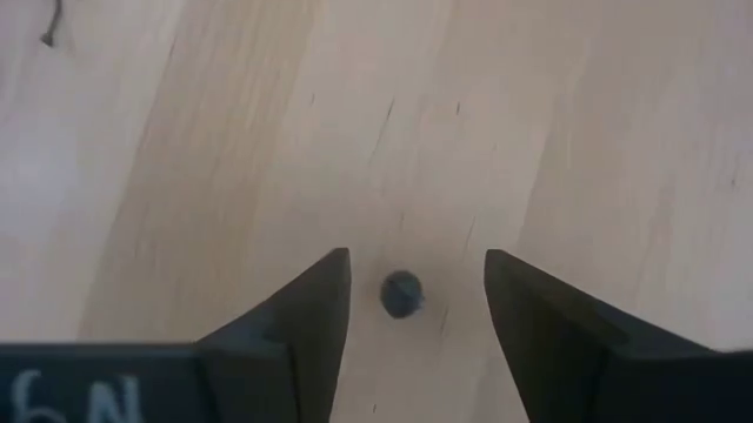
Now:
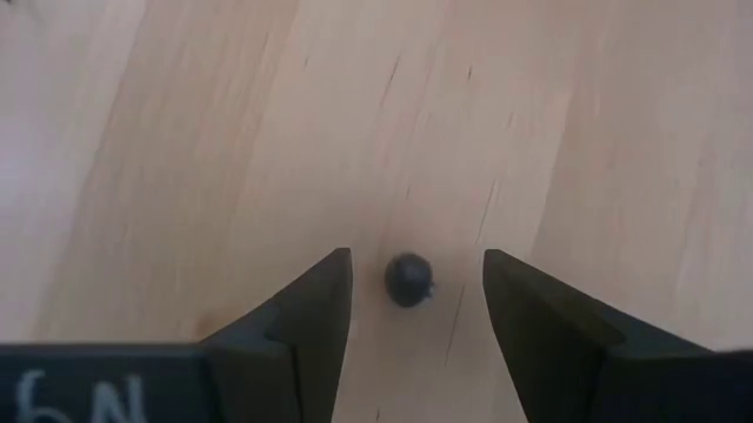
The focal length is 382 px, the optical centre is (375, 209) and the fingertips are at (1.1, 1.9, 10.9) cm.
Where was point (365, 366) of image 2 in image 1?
[363, 368]
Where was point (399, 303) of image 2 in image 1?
[392, 314]
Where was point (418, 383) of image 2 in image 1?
[409, 383]
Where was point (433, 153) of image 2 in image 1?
[425, 180]
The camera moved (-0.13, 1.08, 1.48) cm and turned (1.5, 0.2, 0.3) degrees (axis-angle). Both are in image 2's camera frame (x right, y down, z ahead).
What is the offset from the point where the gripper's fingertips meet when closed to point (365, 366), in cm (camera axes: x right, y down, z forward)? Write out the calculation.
In image 1: (363, 368)
Lens distortion: small
Corrected for the turn = (363, 368) rotated by (-1.5, -0.2, -0.3) degrees = (362, 380)
Shift in y = 380 - 366 = 14 px
Pixels from centre = 380 - 209 = 171 px
Depth = (focal length · move down - pixels from centre · move ahead) / shift = (382 · 1.08 - 171 · 1.48) / 14 = (412.56 - 253.08) / 14 = 159.48 / 14 = 11.4 cm
Right of the camera = (x - centre x) · depth / focal length = (365 - 375) · 11.4 / 382 = -0.3 cm
Down from the camera = (y - centre y) · depth / focal length = (366 - 209) · 11.4 / 382 = 4.7 cm
Offset = (right, down, depth) - fingertips = (-0.3, 4.7, 11.4) - (1.1, 1.9, 10.9) = (-1.4, 2.8, 0.5) cm
Would closing now pinch that exact spot? no
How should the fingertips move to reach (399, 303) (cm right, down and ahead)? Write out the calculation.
In image 1: (392, 314)
Lens distortion: small
Corrected for the turn = (392, 314) rotated by (-1.5, -0.2, -0.3) degrees = (391, 325)
Shift in y = 325 - 303 = 22 px
Pixels from centre = 325 - 209 = 116 px
Depth = (focal length · move down - pixels from centre · move ahead) / shift = (382 · 1.08 - 116 · 1.48) / 22 = (412.56 - 171.68) / 22 = 240.88 / 22 = 10.9 cm
Right of the camera = (x - centre x) · depth / focal length = (399 - 375) · 10.9 / 382 = 0.7 cm
Down from the camera = (y - centre y) · depth / focal length = (303 - 209) · 10.9 / 382 = 2.7 cm
Offset = (right, down, depth) - fingertips = (0.7, 2.7, 10.9) - (1.1, 1.9, 10.9) = (-0.4, 0.8, 0.0) cm
Would closing now pinch that exact spot? yes
